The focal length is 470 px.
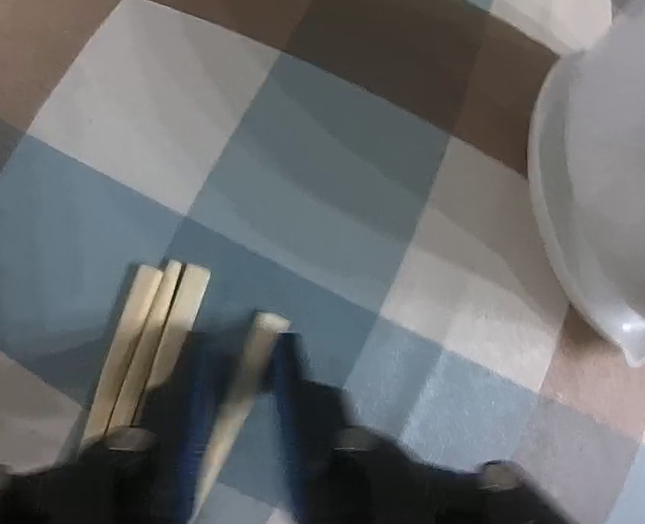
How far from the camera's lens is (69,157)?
12.8cm

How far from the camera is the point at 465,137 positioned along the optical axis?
0.492 feet

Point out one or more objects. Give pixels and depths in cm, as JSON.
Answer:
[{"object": "checked tablecloth", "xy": [157, 39], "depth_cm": 13.8}]

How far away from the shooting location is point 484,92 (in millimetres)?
155

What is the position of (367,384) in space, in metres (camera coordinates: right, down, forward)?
(0.014, 0.035, 0.132)

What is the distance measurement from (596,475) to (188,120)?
19.0 cm

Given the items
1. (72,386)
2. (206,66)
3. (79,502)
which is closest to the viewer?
(79,502)

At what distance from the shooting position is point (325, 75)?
14.5 cm

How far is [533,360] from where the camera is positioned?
0.142 meters

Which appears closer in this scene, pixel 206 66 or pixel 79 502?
pixel 79 502

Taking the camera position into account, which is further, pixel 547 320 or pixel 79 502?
pixel 547 320

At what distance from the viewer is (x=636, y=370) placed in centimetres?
14.9

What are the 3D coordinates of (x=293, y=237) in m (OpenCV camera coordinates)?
(-0.008, -0.007, 0.135)

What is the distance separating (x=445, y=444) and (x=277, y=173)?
0.097 metres

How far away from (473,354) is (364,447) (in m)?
0.071

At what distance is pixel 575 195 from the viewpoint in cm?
12.1

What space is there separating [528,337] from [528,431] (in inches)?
1.23

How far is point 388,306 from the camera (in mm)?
137
